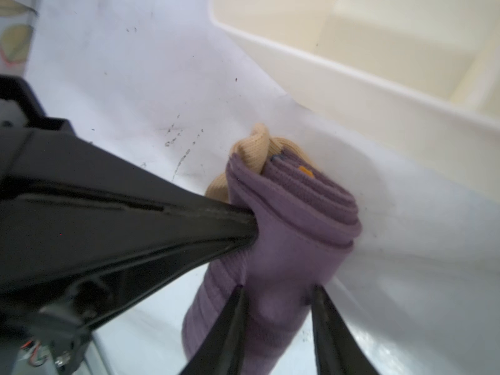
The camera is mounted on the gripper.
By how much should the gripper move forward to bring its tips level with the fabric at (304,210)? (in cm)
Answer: 0.7 cm
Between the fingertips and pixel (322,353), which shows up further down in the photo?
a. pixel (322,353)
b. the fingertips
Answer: a
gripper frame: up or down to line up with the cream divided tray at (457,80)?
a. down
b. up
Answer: b
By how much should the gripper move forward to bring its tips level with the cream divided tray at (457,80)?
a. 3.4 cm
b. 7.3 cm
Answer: a
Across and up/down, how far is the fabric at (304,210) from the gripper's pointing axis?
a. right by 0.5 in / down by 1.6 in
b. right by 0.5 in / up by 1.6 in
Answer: b
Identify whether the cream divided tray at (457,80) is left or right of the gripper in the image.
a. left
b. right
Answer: b
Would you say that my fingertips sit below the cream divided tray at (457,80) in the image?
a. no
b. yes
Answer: b
